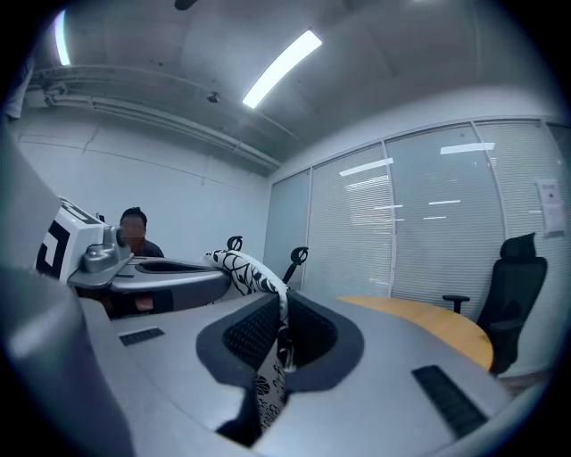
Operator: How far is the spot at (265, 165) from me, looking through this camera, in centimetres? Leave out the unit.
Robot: 271.1
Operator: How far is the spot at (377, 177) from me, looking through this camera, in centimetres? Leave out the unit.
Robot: 125.7
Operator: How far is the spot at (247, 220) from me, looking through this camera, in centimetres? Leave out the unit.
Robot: 265.7
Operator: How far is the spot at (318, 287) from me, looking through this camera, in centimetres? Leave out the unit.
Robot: 161.5
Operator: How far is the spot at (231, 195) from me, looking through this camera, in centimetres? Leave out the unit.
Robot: 252.1
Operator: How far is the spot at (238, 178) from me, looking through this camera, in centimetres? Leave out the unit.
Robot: 265.2
